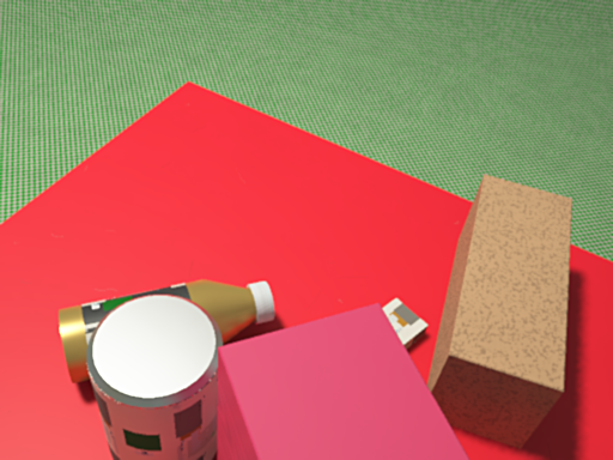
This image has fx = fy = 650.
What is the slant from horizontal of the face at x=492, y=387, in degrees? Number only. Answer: 90
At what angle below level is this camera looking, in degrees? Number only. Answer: 46
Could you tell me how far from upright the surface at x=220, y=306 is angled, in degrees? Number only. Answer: 55
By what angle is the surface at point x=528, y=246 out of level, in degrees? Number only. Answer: 0
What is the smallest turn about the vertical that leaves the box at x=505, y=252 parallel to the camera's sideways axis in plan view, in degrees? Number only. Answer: 72
